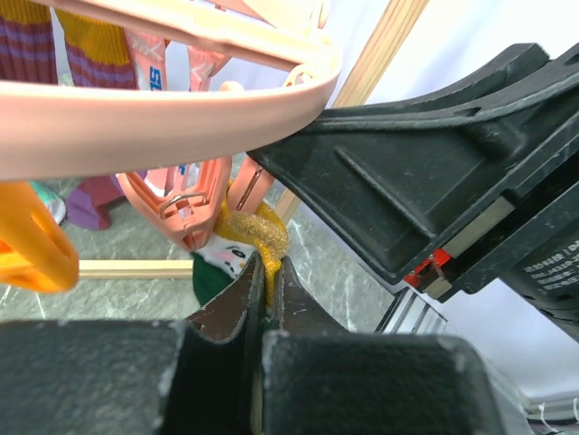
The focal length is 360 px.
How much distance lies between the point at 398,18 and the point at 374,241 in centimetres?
17.8

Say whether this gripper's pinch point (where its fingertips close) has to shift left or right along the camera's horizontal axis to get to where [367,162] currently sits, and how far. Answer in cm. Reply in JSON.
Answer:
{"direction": "right", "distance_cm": 3.5}

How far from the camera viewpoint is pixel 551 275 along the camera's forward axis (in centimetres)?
13.3

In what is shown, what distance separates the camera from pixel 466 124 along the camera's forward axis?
113mm

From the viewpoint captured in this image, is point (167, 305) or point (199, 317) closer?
point (199, 317)

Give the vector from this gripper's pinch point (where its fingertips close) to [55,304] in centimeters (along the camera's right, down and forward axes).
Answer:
(-27.9, 8.5, 28.0)

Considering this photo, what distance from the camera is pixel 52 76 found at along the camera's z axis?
1.090 ft

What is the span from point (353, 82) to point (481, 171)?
7.26 inches

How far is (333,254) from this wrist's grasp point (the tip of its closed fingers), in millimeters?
493

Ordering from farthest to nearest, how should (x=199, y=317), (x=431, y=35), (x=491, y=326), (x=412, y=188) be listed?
1. (x=491, y=326)
2. (x=431, y=35)
3. (x=412, y=188)
4. (x=199, y=317)

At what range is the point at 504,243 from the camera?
120 mm

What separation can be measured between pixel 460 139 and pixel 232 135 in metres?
0.080

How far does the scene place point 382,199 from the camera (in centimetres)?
13.5

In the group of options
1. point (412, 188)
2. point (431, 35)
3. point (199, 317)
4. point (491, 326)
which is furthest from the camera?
point (491, 326)

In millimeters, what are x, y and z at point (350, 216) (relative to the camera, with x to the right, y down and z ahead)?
(25, -1, 141)

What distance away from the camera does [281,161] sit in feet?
0.453

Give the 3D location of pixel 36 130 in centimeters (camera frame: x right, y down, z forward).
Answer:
(-4.0, -1.4, 5.6)

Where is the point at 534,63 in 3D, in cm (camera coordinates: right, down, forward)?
(9.3, -5.9, 13.2)

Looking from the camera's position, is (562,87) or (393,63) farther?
(393,63)

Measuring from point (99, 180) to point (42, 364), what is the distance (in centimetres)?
45.1

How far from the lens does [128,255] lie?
1.625ft

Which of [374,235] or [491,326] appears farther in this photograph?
[491,326]

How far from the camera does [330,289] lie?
0.588 meters

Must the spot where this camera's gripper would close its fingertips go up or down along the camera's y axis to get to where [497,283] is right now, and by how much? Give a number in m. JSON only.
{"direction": "down", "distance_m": 0.080}

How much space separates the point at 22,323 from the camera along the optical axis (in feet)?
0.112

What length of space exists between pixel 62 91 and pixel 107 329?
4.2 cm

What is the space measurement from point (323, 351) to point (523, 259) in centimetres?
13.2
